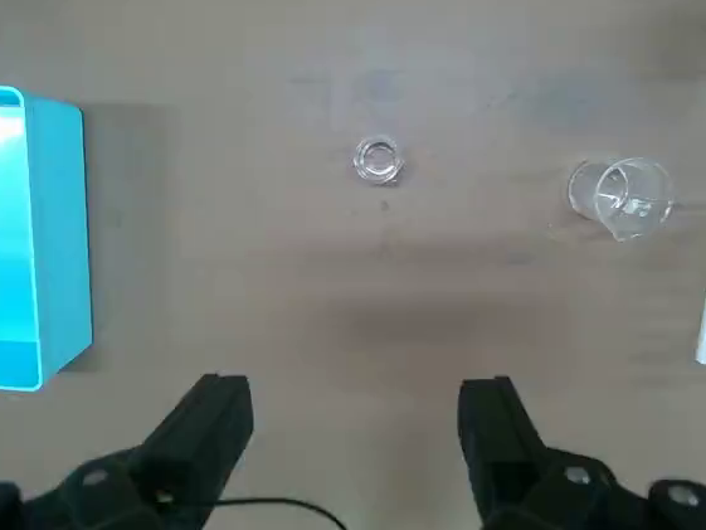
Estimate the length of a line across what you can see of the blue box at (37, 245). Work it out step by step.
Real size ≈ 32.0 cm
Opposite edges: (37, 97), (37, 388)
Size in pixels = 388 − 97 = 291 px
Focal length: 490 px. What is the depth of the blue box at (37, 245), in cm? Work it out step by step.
Depth = focal length × real size / size in pixels = 490 × 32.0 / 291 = 53.9 cm
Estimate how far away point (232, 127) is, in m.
0.573
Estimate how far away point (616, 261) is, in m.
0.585
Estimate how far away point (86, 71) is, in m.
0.569
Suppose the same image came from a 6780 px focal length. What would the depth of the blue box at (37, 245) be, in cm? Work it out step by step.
Depth = focal length × real size / size in pixels = 6780 × 32.0 / 291 = 745.6 cm
